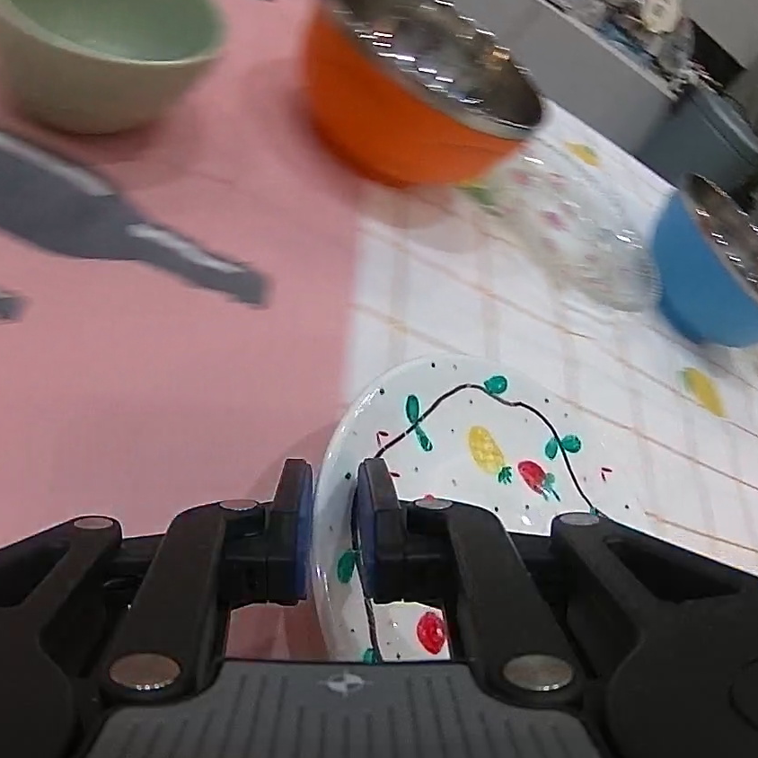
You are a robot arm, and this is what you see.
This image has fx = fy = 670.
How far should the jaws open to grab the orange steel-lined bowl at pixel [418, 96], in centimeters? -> ~10.6 centimeters.
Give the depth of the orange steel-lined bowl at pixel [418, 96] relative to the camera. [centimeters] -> ~26.4 centimeters.
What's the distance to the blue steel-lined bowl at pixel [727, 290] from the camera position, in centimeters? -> ~36.1 centimeters.
